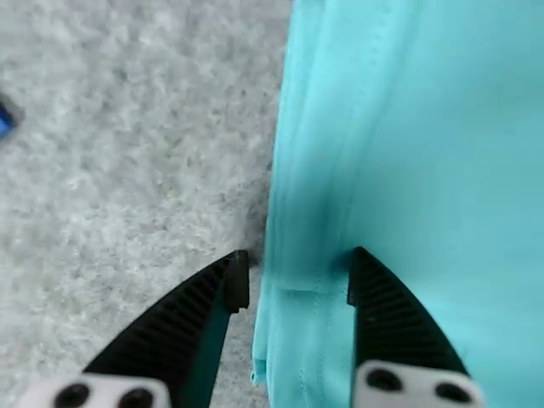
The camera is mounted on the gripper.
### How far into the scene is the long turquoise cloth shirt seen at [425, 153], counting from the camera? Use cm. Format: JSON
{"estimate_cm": 10.6}

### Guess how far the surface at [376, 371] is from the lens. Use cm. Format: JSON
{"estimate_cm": 7.6}

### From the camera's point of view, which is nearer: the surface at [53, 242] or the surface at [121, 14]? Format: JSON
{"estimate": "surface at [121, 14]"}

